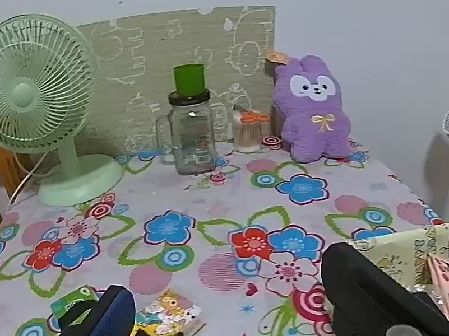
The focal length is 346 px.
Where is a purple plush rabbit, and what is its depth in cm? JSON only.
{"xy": [314, 112], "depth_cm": 60.9}
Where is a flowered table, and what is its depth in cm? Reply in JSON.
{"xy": [206, 205], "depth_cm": 50.9}
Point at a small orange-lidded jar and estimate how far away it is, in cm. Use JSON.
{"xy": [248, 133], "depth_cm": 64.7}
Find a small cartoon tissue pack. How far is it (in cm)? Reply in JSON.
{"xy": [167, 321], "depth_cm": 30.0}
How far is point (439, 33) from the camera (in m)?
0.71
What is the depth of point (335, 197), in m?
0.52
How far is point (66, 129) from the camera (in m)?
0.45
